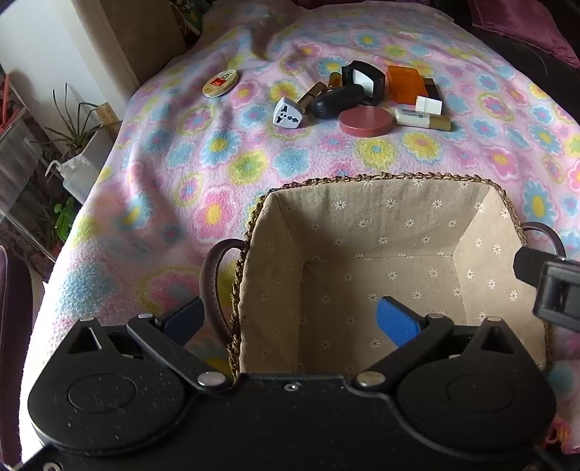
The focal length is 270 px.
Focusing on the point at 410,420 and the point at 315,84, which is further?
the point at 315,84

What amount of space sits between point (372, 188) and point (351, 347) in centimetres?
14.4

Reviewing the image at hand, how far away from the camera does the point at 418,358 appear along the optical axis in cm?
6.2

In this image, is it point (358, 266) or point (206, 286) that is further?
point (358, 266)

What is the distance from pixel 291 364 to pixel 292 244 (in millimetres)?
112

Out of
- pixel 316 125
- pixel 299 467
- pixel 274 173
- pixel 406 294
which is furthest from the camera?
pixel 316 125

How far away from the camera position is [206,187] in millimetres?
315

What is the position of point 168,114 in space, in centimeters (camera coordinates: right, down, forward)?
(-21.5, -21.1, 39.5)

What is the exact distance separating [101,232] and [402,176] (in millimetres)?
280

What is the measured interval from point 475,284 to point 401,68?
372 mm

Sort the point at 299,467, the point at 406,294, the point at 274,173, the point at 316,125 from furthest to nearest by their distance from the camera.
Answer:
1. the point at 316,125
2. the point at 274,173
3. the point at 406,294
4. the point at 299,467

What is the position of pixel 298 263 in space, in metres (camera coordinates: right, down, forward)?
(0.005, 0.027, 0.272)

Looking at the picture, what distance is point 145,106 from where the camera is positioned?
437 millimetres

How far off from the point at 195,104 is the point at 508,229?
1.632 feet

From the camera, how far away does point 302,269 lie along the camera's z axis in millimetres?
280

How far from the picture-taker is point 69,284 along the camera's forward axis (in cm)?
14.5

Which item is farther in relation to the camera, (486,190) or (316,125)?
(316,125)

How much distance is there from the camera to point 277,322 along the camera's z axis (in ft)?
0.691

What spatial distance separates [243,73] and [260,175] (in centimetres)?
26.7

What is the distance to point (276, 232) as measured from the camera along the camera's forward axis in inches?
9.10

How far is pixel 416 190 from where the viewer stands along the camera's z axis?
216 millimetres

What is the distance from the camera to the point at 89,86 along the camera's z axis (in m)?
0.422

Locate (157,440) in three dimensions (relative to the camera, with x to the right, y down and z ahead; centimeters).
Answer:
(-2.8, 4.2, 3.8)
